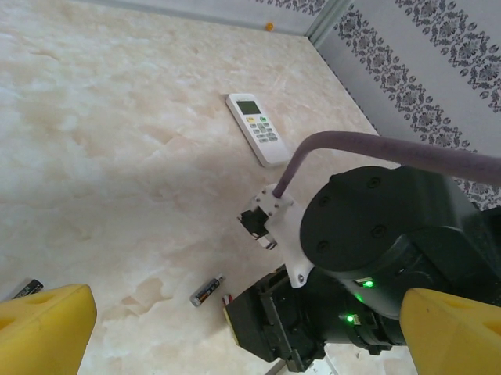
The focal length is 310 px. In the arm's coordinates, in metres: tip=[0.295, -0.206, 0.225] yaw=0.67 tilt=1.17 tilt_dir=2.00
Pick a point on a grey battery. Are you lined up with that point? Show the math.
Grey battery: at (202, 293)
Spot straight below the gripper: (117, 373)
Error right in the image ≈ 0.062 m
Error up in the image ≈ 0.071 m
Image right, in the arm's axes = (cos(yaw), sin(yaw)) = (cos(0.67), sin(0.67)) = (0.784, 0.621)
Image up, in the arm's axes = (-sin(yaw), cos(yaw)) = (-0.621, 0.784)
Move = error right · image right + error up · image up = 0.062 · (0.784, 0.621) + 0.071 · (-0.621, 0.784) = (0.005, 0.094) m
Goal = tip + move = (0.295, -0.206) + (0.005, 0.094) = (0.300, -0.112) m
Distance to move = √(0.005² + 0.094²) = 0.094 m
Lined up (within 0.02 m)? 0.094 ≥ 0.02, so no
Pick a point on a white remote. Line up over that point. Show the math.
White remote: at (264, 141)
Spot straight below the gripper: (117, 373)
Error right in the image ≈ 0.132 m
Error up in the image ≈ 0.304 m
Image right, in the arm's axes = (cos(yaw), sin(yaw)) = (cos(0.67), sin(0.67)) = (0.784, 0.621)
Image up, in the arm's axes = (-sin(yaw), cos(yaw)) = (-0.621, 0.784)
Move = error right · image right + error up · image up = 0.132 · (0.784, 0.621) + 0.304 · (-0.621, 0.784) = (-0.085, 0.320) m
Goal = tip + move = (0.295, -0.206) + (-0.085, 0.320) = (0.210, 0.114) m
Distance to move = √((-0.085)² + 0.320²) = 0.331 m
Lined up to begin with (within 0.02 m)? 0.331 ≥ 0.02, so no
